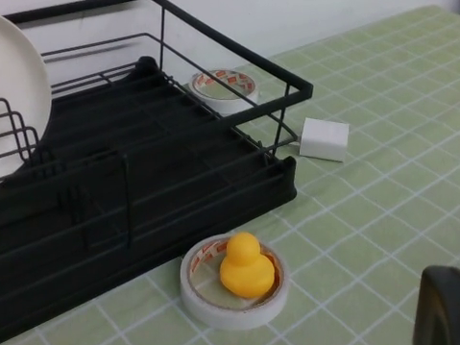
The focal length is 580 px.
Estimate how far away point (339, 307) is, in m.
0.498
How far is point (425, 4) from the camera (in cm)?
113.9
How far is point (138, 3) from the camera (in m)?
0.720
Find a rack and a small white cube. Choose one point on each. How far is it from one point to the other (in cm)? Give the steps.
Rack: pixel (148, 167), depth ≈ 60.9 cm
Small white cube: pixel (323, 138), depth ≈ 65.8 cm
Difference in the image plane ≈ 19.4 cm
Depth difference = 65.8 − 60.9 = 4.9 cm
Total distance = √(difference in the image plane² + depth difference²) = √(19.4² + 4.9²) = 20.0 cm
